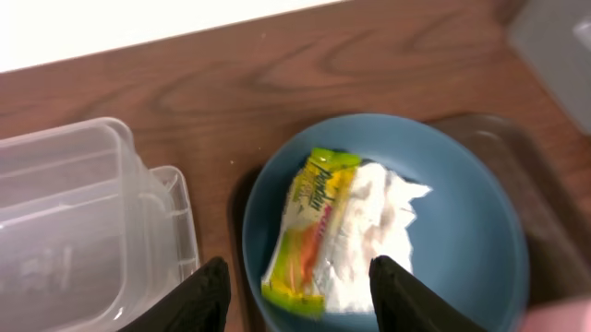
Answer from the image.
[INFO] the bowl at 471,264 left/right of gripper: Right
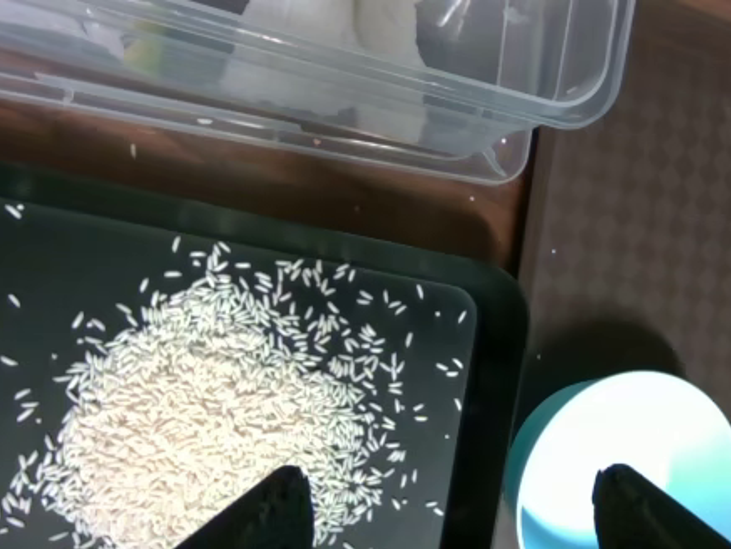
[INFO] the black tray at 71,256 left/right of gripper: Left
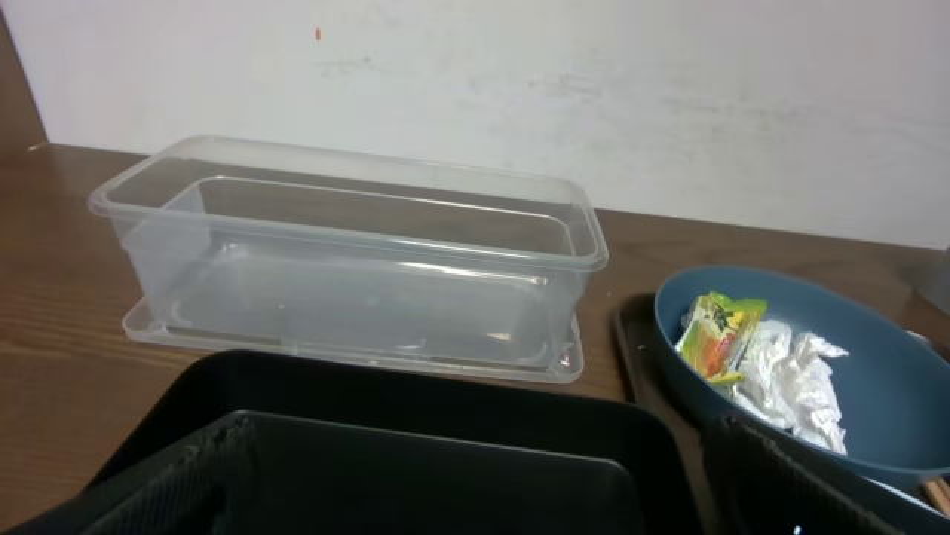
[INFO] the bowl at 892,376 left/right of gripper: Right
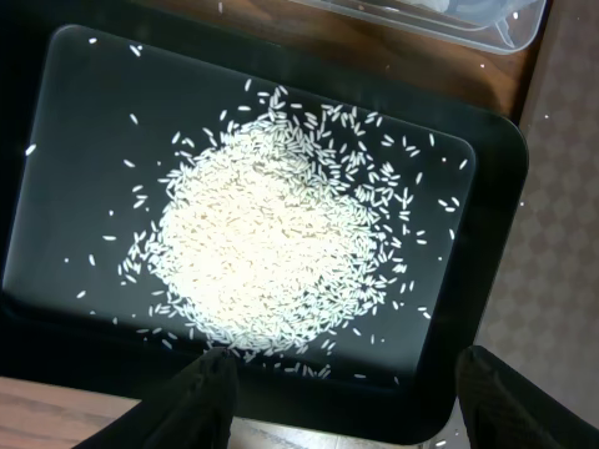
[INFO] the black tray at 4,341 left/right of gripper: Left
